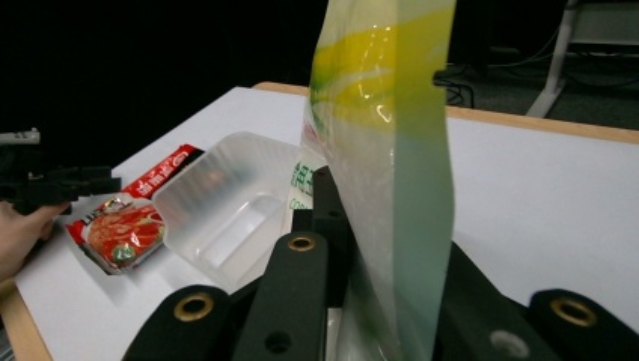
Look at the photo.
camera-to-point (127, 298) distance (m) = 0.356
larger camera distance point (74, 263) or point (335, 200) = point (74, 263)
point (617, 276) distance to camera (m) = 0.252
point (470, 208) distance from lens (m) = 0.333
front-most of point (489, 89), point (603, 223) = point (603, 223)
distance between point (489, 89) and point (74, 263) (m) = 1.793
